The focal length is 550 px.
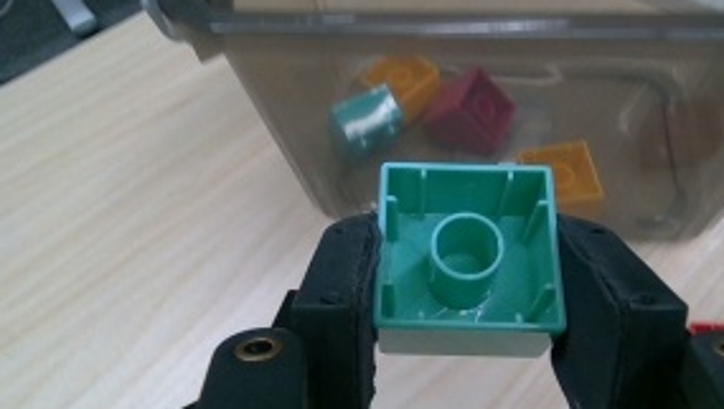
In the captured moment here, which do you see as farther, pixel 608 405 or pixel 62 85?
pixel 62 85

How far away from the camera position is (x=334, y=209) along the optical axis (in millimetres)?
269

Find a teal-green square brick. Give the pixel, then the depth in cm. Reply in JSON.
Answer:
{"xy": [466, 257], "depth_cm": 11.3}

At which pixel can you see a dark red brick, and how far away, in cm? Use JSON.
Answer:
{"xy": [468, 110], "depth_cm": 19.2}

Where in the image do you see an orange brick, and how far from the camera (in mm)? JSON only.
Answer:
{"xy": [402, 80], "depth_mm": 186}

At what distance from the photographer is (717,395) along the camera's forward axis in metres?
0.06

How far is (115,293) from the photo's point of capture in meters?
0.28

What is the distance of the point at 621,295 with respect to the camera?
2.79 inches

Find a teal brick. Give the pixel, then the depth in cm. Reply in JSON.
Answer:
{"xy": [364, 120], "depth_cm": 20.7}

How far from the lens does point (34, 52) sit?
1.57 metres

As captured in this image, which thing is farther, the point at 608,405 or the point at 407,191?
the point at 407,191

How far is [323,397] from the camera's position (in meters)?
0.07

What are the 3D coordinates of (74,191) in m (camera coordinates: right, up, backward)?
(-0.160, 0.007, -0.326)

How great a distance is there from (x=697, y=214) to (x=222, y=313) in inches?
8.48

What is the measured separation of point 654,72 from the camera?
16.0 centimetres

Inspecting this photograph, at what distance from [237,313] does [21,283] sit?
11.9cm

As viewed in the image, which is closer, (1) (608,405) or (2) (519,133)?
(1) (608,405)

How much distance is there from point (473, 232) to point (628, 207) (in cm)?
15.2

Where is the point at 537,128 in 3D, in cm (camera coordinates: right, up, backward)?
(6.2, 2.7, -19.2)

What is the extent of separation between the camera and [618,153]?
19.6cm

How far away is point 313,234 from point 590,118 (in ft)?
0.48

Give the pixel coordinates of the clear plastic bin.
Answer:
(257, 31)
